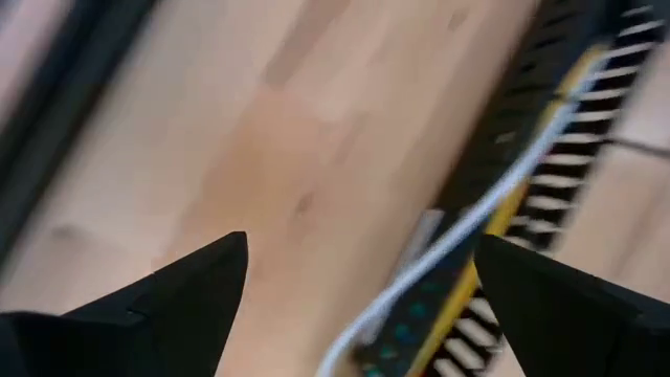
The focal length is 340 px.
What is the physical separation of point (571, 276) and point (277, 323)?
0.149m

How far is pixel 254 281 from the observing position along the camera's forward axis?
7.00 inches

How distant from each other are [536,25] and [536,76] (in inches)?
1.63

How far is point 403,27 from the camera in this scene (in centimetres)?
18.0

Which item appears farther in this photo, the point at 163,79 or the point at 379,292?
the point at 379,292

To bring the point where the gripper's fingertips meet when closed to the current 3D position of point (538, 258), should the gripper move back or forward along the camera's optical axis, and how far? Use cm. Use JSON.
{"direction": "back", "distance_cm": 2.5}

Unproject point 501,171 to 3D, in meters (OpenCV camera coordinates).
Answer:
(0.083, -0.010, 0.171)

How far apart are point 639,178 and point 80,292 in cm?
36.2

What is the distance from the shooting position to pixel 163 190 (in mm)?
158

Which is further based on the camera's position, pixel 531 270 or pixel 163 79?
pixel 163 79

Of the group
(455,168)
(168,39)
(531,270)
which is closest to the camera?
(531,270)

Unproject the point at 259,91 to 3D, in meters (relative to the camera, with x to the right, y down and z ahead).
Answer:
(-0.038, -0.048, 0.164)

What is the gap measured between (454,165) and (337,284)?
0.098 metres

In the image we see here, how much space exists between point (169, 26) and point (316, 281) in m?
0.143

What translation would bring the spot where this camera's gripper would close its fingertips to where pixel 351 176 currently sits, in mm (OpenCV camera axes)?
(-3, -27, 75)

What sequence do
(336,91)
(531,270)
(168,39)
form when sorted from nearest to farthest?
1. (531,270)
2. (168,39)
3. (336,91)

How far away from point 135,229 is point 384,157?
13.0 cm

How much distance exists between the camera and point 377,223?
0.194m

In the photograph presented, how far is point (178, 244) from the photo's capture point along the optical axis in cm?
16.4

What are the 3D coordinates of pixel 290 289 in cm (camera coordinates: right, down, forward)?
(-2.6, 5.3, 18.4)

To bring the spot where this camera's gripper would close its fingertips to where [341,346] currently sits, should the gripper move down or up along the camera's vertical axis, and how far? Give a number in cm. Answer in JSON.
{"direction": "down", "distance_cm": 7.2}

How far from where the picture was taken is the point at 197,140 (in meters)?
0.159

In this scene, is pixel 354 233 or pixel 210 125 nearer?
pixel 210 125

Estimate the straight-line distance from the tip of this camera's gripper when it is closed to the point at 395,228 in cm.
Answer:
9.1

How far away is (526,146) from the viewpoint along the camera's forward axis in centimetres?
16.8

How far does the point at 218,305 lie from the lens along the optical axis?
0.274 feet

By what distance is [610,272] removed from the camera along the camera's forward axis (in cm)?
25.8
